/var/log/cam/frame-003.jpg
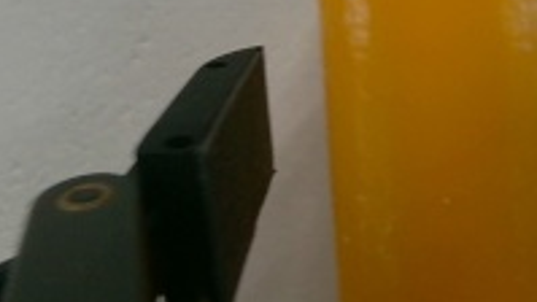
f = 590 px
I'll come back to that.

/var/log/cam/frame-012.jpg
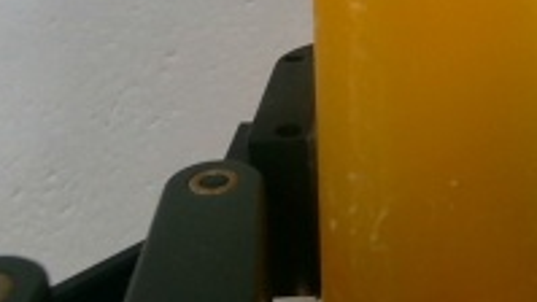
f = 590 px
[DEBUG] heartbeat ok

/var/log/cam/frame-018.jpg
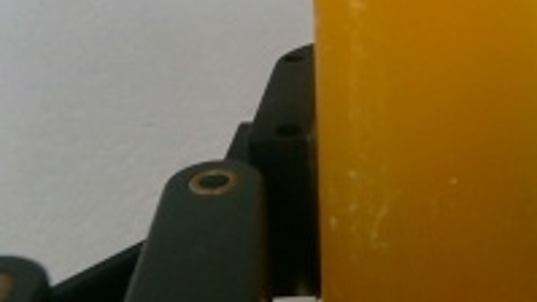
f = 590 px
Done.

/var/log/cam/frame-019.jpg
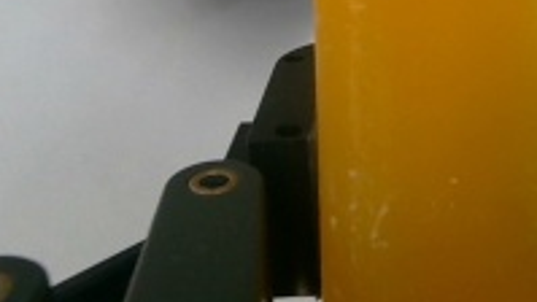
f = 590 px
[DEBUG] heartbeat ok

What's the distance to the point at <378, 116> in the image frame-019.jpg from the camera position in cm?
roughly 7.2 cm
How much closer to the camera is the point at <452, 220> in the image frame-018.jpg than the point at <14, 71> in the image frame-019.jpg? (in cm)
18.7 cm
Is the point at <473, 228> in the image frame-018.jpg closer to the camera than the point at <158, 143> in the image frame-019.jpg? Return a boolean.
true
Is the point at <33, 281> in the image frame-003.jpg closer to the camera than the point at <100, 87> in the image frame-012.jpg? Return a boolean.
true
